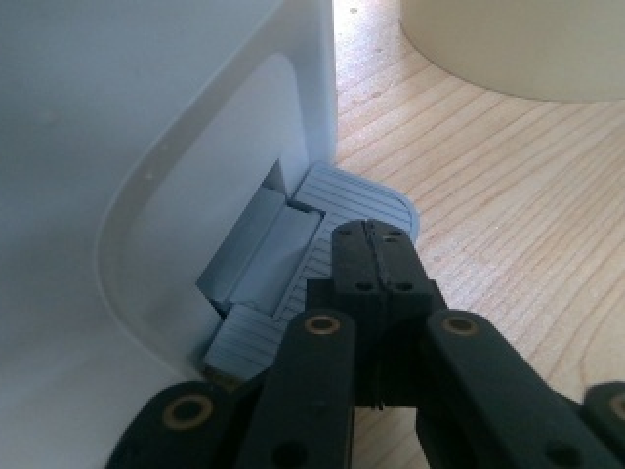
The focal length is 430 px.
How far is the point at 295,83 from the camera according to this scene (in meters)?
0.102

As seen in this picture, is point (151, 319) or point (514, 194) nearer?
point (151, 319)

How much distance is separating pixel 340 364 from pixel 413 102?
0.429 feet

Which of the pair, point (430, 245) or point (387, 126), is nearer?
point (430, 245)

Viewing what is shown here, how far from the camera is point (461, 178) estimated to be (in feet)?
0.467

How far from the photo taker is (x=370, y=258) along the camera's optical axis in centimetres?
8.7

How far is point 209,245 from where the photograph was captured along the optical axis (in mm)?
98

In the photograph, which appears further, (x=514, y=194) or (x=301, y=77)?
(x=514, y=194)

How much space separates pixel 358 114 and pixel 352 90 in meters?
0.014

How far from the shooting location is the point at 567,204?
0.132 metres

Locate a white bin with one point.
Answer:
(55,147)

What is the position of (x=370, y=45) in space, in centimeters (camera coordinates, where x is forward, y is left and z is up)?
(18.7, -2.6, 8.4)

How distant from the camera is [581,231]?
0.126 meters

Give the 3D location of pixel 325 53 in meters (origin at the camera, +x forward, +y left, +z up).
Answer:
(0.107, -0.003, 0.046)

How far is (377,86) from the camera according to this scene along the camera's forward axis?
0.172 m

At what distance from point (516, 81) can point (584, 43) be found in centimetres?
2.5

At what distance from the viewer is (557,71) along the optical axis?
5.74 inches

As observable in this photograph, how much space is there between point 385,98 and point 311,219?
2.75 inches
